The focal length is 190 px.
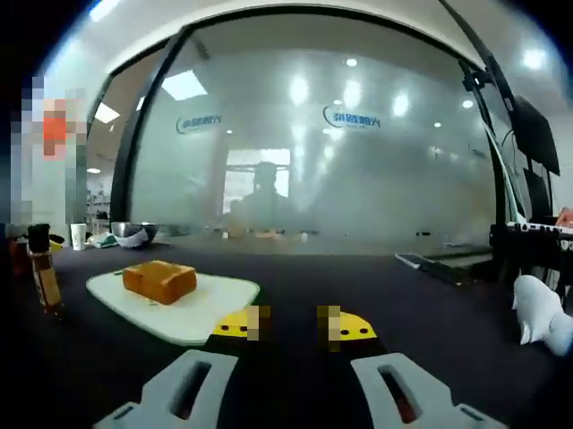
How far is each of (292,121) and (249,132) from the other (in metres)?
0.175

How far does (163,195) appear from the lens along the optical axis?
0.685 meters

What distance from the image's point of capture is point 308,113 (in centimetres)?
67.6

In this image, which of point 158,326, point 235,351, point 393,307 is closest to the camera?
point 235,351

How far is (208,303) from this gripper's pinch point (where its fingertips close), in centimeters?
16.9

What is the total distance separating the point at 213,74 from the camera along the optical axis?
26.42 inches

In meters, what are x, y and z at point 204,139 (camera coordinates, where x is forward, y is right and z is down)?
(0.678, -0.385, -0.335)

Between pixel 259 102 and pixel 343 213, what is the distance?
573mm

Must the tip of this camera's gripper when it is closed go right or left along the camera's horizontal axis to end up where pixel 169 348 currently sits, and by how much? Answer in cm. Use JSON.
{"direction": "left", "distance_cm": 12.7}

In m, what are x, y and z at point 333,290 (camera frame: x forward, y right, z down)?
(0.305, 0.063, 0.123)

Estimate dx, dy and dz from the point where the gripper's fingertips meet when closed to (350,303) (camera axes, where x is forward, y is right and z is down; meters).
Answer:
(0.122, 0.068, 0.068)

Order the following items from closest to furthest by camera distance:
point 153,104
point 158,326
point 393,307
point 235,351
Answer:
1. point 235,351
2. point 158,326
3. point 393,307
4. point 153,104

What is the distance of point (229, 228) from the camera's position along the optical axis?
0.687m

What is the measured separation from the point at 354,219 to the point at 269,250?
1.115 feet

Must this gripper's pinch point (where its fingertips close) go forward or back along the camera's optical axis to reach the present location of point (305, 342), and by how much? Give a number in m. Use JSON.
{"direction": "forward", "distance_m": 0.029}

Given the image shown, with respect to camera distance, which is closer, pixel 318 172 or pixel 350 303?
pixel 350 303

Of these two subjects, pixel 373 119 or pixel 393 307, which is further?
pixel 373 119

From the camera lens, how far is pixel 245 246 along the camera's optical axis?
27.10 inches

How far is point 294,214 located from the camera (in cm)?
68.6

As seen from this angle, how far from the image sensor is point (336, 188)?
683mm

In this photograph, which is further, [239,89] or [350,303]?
[239,89]

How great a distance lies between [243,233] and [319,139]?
45.9 cm

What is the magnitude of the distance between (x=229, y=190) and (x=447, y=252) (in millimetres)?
1010

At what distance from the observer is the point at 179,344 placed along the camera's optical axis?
0.123 meters

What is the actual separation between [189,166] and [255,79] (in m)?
0.488

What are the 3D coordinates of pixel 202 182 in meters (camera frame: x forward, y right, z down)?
(0.683, -0.374, -0.147)

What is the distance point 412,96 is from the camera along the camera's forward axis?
2.218ft
